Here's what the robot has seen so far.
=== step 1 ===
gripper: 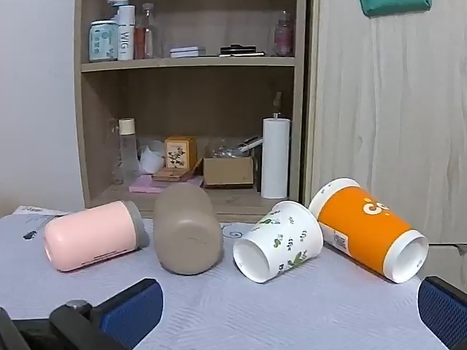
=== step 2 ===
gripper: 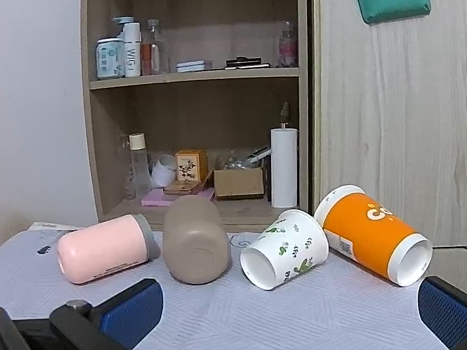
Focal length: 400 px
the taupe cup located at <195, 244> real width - 7.4 cm.
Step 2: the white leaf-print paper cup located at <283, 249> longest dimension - 10.0 cm.
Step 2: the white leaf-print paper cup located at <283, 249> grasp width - 6.2 cm.
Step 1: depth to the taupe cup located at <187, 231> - 39.4 cm.
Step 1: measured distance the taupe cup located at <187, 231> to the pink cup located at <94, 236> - 11.3 cm.
